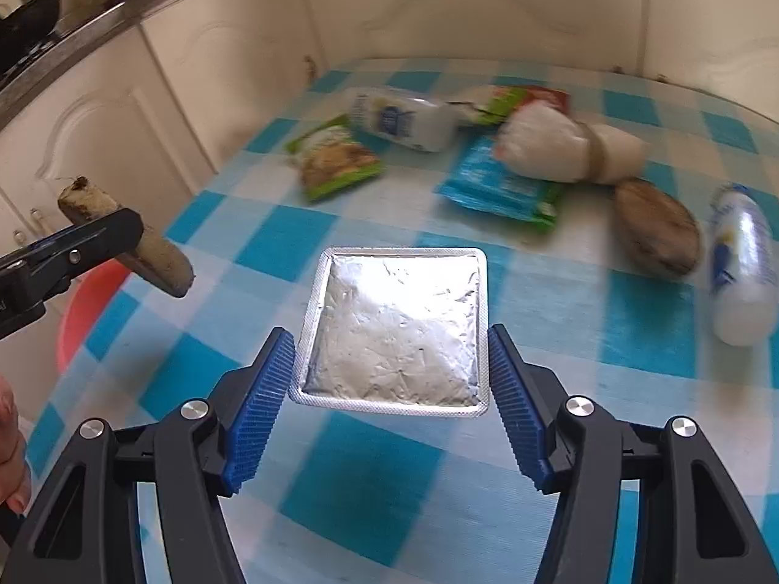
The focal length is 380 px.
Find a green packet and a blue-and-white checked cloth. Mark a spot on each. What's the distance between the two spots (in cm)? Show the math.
Green packet: pixel (333, 163), depth ≈ 26.4 cm
Blue-and-white checked cloth: pixel (364, 519), depth ≈ 12.2 cm
Offset in the image plane ≈ 17.0 cm
Depth offset = 26.4 − 12.2 = 14.2 cm
Distance = √(offset in the image plane² + depth offset²) = √(17.0² + 14.2²) = 22.2 cm
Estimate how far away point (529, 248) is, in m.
0.201
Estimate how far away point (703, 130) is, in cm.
24.6
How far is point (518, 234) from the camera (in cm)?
20.9
